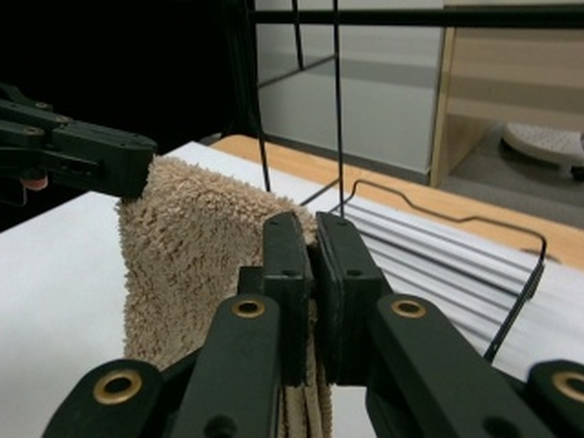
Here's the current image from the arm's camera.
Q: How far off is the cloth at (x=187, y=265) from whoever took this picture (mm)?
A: 161 millimetres, roughly.
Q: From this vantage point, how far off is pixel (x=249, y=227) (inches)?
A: It's roughly 5.5 inches from the lens.
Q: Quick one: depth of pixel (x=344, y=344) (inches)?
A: Close to 3.2 inches.
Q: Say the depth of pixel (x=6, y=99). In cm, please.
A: The depth is 17.3 centimetres.
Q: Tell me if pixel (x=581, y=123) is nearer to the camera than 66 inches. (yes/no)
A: Yes.
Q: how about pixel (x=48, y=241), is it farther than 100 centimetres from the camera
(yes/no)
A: No.
